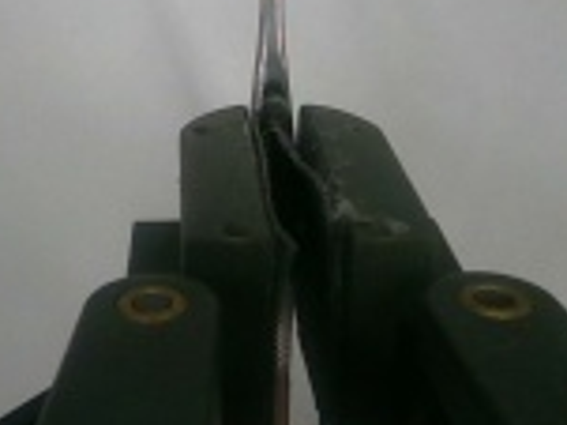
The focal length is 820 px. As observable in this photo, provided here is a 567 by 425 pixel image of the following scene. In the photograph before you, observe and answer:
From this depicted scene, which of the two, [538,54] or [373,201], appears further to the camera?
[538,54]

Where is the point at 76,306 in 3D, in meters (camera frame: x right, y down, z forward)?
(-0.035, 0.016, 0.135)

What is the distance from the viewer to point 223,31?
0.142m

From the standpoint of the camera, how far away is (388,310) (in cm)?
8.1

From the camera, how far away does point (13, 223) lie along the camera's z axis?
0.137 metres

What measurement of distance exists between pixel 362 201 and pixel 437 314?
0.052 feet

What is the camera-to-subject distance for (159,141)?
13.9 centimetres

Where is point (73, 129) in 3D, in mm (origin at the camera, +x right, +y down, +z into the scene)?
(-37, -14, 139)

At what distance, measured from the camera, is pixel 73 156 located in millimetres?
139

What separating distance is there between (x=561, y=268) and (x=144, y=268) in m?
0.076

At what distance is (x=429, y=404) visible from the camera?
77mm

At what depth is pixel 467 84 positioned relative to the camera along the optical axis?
0.140m

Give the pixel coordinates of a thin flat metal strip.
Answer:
(272, 9)

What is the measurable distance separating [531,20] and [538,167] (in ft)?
0.083

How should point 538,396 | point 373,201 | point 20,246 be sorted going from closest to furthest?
1. point 538,396
2. point 373,201
3. point 20,246

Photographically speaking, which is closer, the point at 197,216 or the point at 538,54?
the point at 197,216

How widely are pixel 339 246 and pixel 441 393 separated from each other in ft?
0.056

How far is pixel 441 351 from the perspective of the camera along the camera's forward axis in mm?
72
